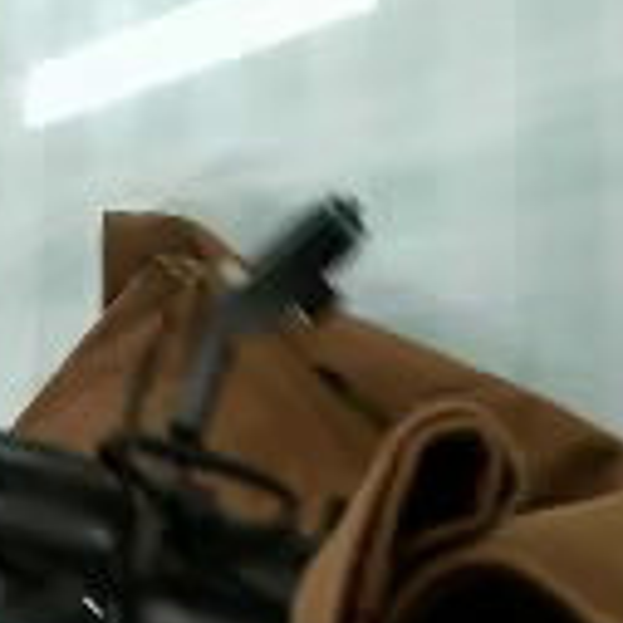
Q: What's farther from the viewpoint: point x=144, y=51 or point x=468, y=213?
A: point x=144, y=51
Q: Less than 90 cm between the lens and point x=551, y=2?
A: yes
Q: Along the viewing direction, how far away is point x=213, y=46?
A: 63.4 cm
Q: Which one is closer to the lens, point x=546, y=208 or point x=164, y=134, in this image?
A: point x=546, y=208
Q: What's the camera's distance to point x=282, y=95?
A: 59.9 cm
